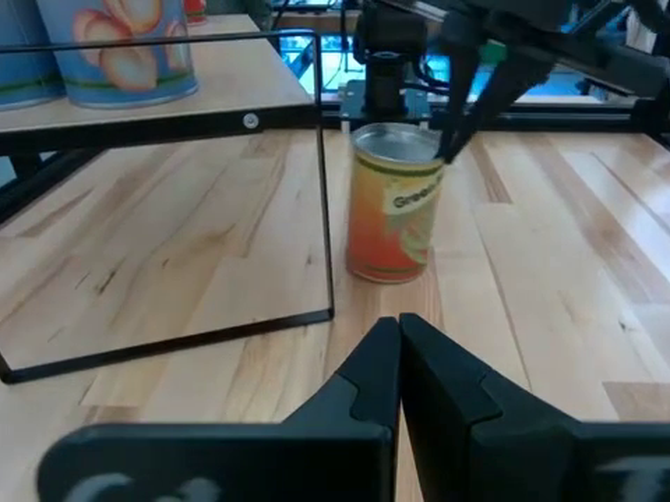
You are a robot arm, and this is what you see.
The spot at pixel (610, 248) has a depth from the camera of 37.5 cm.
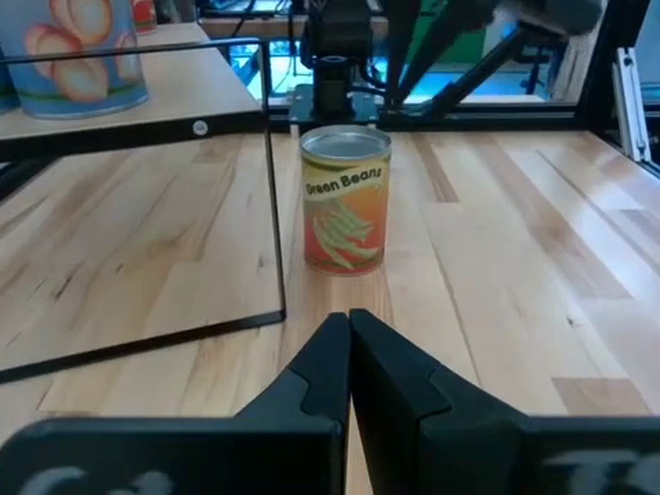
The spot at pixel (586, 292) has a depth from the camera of 34.4 cm.
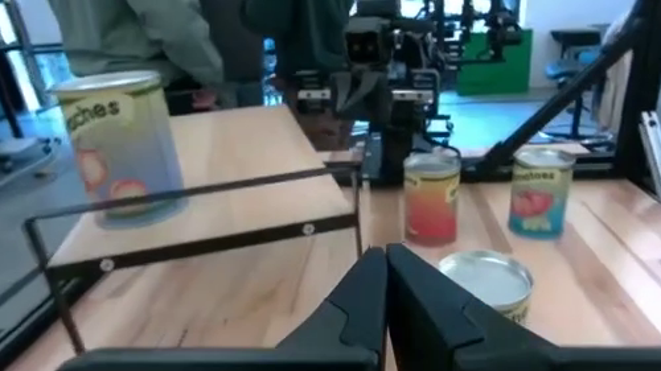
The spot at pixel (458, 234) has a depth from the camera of 54.3 cm.
